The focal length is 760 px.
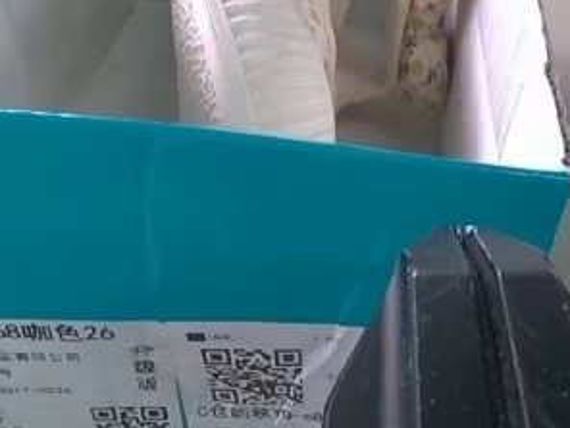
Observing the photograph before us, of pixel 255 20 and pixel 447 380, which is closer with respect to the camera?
pixel 447 380

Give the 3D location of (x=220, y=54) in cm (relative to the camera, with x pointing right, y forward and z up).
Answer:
(-1.4, 17.7, 3.6)

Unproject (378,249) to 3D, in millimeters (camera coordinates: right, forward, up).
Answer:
(15, 121, -6)

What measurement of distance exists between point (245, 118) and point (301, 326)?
0.05 m

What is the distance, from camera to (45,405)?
6.34 inches

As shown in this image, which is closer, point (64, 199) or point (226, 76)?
point (64, 199)

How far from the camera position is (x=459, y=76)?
0.22 m

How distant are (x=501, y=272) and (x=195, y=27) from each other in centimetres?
12.8

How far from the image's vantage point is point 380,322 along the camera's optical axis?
0.07 metres

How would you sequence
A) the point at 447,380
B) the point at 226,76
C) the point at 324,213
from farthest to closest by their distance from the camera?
the point at 226,76 > the point at 324,213 > the point at 447,380

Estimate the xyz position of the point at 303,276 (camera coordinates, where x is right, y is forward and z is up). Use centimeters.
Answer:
(0.3, 12.6, -1.0)

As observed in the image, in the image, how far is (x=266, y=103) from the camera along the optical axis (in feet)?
0.54

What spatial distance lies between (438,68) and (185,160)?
136mm

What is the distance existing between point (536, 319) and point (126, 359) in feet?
0.32

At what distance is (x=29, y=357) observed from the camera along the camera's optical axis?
0.15 metres

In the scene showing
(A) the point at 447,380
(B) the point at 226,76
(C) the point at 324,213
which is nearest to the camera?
(A) the point at 447,380

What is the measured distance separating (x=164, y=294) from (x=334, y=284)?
3.0 cm

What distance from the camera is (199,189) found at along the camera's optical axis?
117 millimetres

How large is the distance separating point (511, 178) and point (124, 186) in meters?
0.06

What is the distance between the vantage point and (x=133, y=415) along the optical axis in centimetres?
16.2

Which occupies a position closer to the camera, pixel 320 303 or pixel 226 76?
pixel 320 303

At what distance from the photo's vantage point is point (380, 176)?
112 mm

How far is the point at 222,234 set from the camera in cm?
12.2
